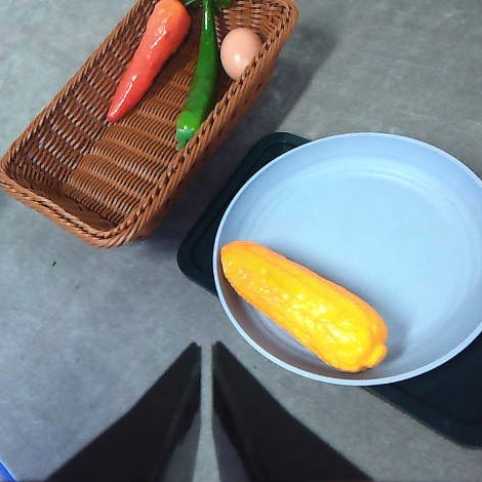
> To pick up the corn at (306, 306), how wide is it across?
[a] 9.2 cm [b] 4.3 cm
b
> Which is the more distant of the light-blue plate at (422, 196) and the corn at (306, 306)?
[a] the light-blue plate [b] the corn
a
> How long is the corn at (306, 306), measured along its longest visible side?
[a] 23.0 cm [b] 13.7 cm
b
